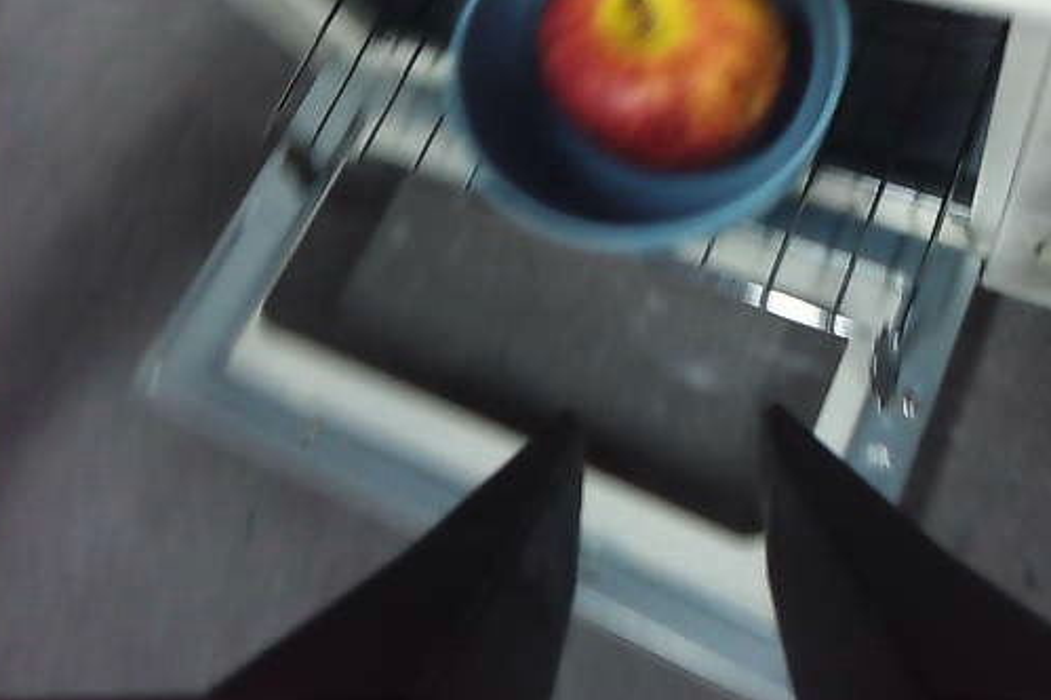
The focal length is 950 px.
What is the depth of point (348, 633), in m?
0.074
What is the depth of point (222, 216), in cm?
44.7
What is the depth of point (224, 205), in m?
0.449
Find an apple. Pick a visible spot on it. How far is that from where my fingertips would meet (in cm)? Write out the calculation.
Where the fingertips would meet: at (675, 440), depth ≈ 12.3 cm
Apple: at (662, 45), depth ≈ 26.8 cm
Forward = object depth − fingertip depth = 26.8 − 12.3 = 14.5 cm
Right of the fingertips ≈ -0.2 cm
Down from the fingertips ≈ -7.7 cm
Total distance = √(forward² + right² + down²) = √(14.5² + (-0.2)² + (-7.7)²) = 16.4 cm
